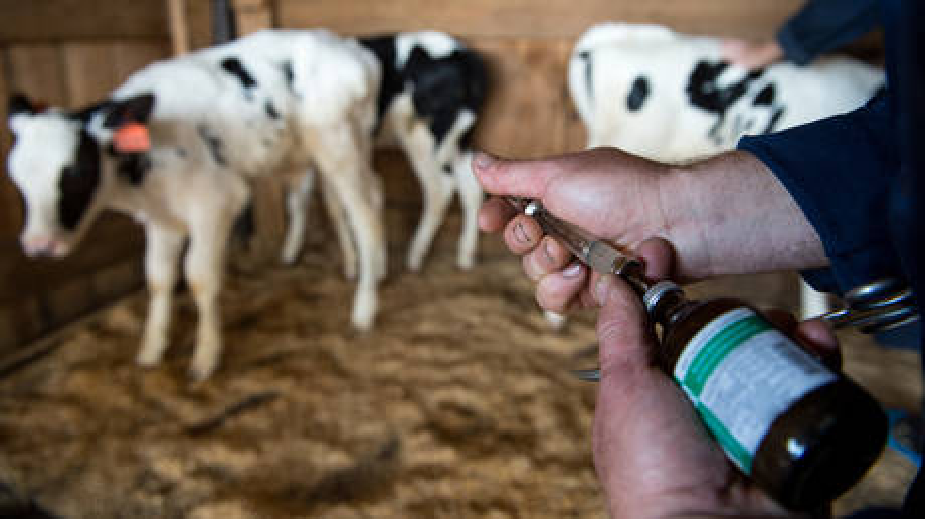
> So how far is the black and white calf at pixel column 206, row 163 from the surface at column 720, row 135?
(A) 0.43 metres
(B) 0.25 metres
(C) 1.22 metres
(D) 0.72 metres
(C)
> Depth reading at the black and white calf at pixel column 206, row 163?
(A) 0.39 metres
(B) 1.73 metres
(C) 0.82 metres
(B)
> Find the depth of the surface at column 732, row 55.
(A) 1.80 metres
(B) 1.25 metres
(A)
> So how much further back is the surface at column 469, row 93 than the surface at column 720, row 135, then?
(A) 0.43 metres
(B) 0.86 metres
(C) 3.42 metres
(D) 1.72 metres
(A)
